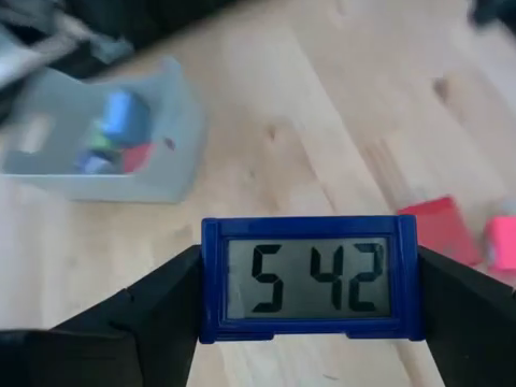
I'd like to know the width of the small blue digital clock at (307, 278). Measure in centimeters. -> 3.0
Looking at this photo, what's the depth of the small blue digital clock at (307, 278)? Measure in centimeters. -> 9.2
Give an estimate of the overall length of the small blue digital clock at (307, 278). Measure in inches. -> 2.3
